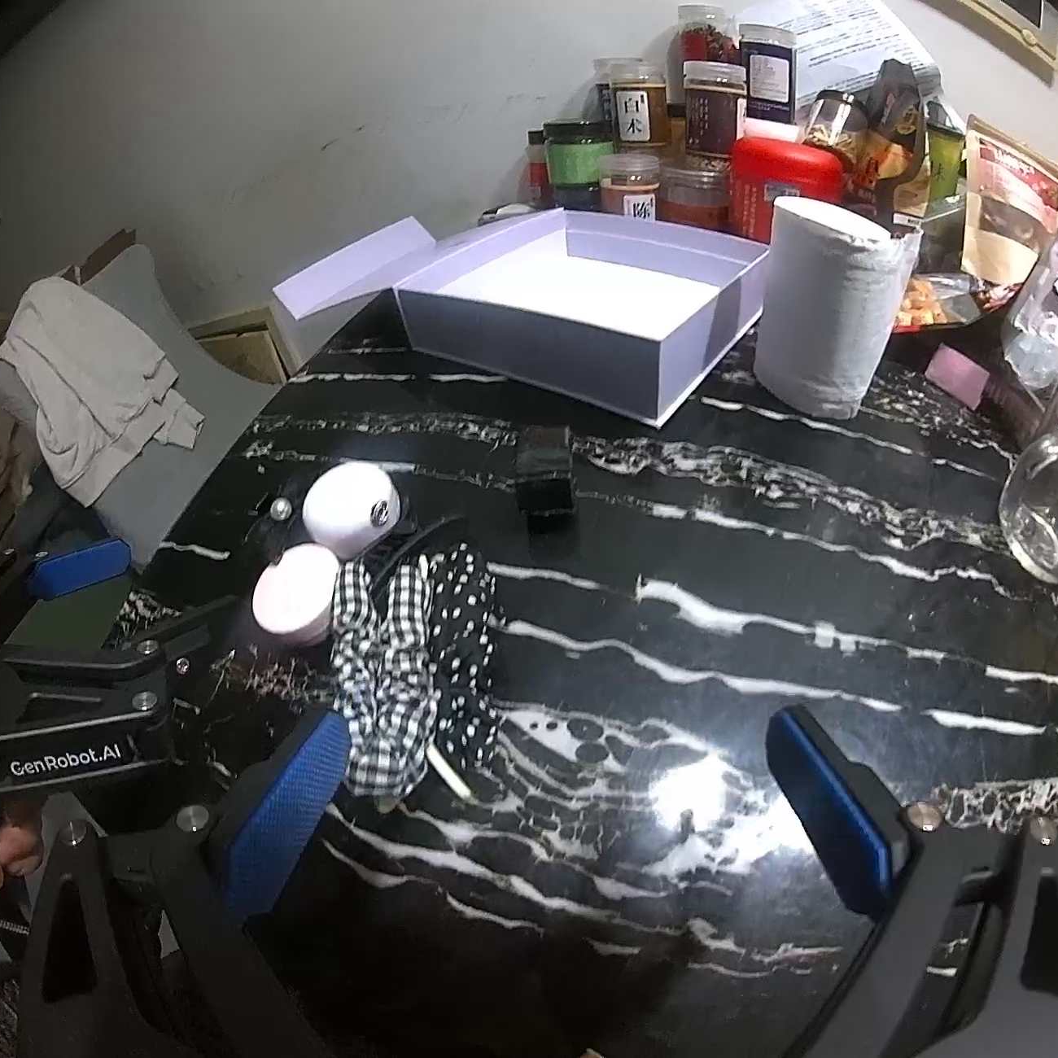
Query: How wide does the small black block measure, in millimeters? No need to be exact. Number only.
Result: 27
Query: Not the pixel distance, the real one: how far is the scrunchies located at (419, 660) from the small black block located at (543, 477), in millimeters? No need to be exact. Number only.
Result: 105
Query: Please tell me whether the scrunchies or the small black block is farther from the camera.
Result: small black block
